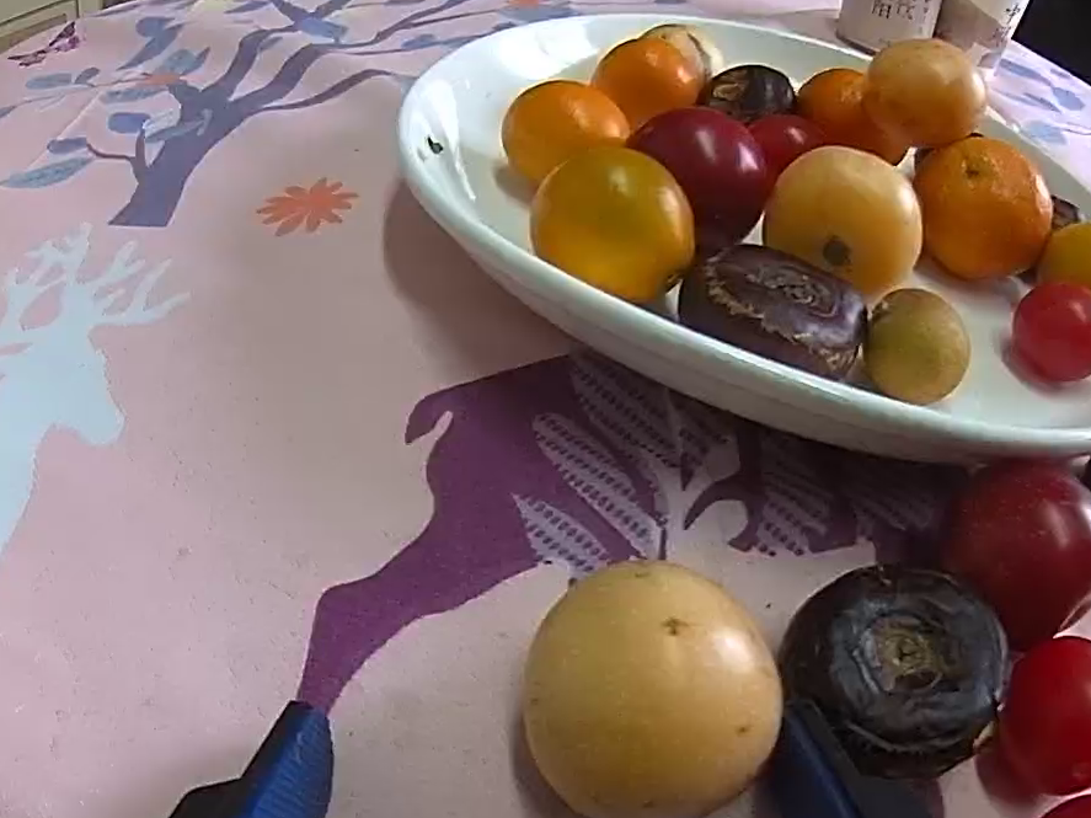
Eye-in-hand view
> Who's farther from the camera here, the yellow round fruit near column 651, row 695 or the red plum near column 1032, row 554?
the red plum
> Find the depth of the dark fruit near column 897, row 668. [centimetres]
11.5 centimetres
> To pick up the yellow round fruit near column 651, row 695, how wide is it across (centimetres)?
3.8 centimetres
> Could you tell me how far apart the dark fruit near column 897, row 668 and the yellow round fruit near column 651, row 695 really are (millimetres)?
47 millimetres
